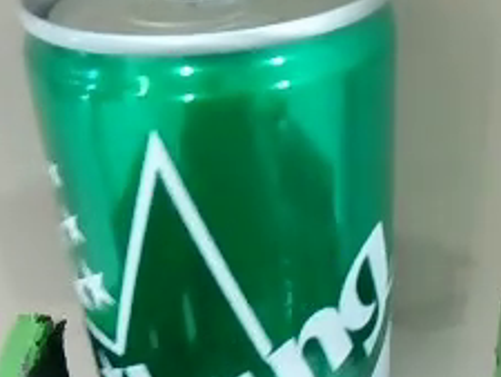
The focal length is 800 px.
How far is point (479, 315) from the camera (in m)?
0.163
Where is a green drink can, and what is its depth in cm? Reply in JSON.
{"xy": [221, 221], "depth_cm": 10.1}
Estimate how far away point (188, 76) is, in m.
0.094
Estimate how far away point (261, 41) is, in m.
0.094
